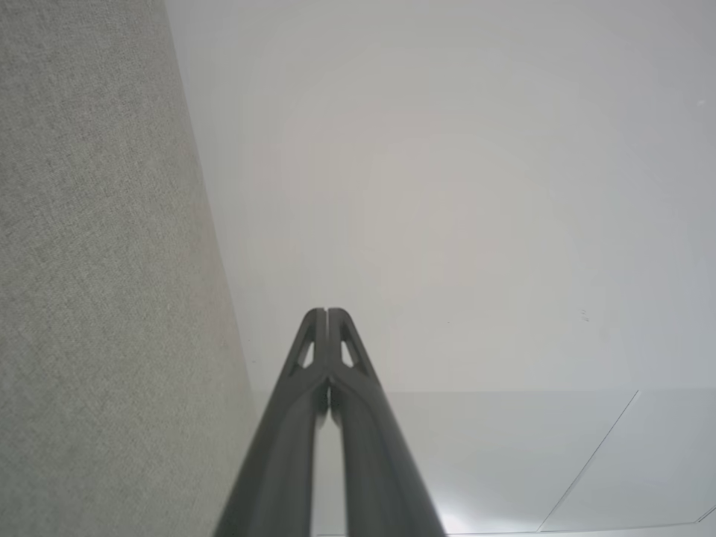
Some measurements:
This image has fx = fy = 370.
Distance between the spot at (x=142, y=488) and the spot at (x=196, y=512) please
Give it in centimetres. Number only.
10.4
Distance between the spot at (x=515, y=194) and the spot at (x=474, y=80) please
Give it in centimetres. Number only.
15.0
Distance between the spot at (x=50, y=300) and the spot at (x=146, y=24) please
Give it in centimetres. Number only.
20.8
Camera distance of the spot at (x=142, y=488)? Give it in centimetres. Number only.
22.5
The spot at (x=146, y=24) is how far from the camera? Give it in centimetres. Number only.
24.0
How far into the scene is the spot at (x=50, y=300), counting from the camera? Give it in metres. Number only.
0.153
